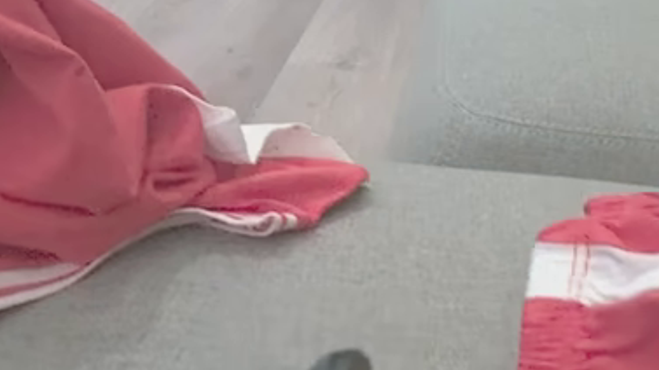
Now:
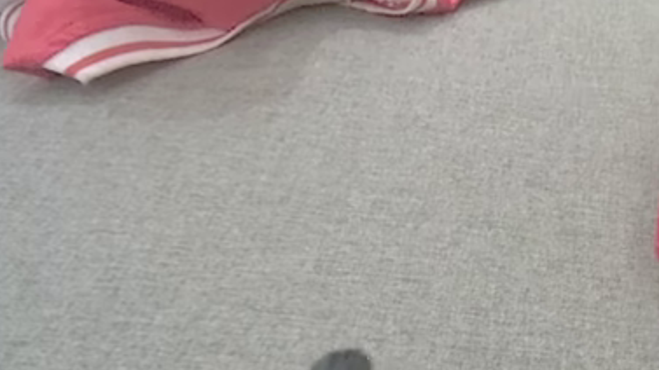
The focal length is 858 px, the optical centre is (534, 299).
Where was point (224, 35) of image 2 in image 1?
[80, 271]
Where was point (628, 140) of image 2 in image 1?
out of view
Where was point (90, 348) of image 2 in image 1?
out of view
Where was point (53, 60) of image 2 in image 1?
out of view
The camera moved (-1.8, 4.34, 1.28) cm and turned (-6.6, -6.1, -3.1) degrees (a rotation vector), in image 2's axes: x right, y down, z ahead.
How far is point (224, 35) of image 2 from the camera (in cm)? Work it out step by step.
In image 1: (80, 271)
Lens distortion: small
With the camera's turn undone = (80, 271) rotated by (6.6, 6.1, 3.1) degrees = (191, 154)
Disparity in y = 154 - 35 = 119 px
Pixels from centre = 154 - 299 = -145 px
Depth = (focal length * move down - pixels from centre * move ahead) / disparity = (858 * 4.34 - (-145) * 1.28) / 119 = (3723.72 - (-185.6)) / 119 = 3909.32 / 119 = 32.9 cm
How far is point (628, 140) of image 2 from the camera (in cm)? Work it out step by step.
In image 1: out of view, so can't triangulate
Depth by eye: about 28.6 cm
